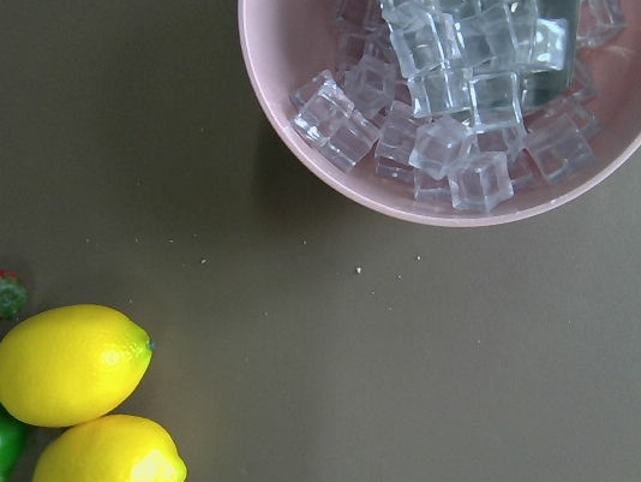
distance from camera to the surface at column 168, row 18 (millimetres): 351
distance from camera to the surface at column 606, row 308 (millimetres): 332
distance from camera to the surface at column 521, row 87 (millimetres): 253
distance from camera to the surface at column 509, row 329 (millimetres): 338
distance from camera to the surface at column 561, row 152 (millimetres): 260
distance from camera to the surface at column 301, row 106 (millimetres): 279
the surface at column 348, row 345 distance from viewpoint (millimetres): 346
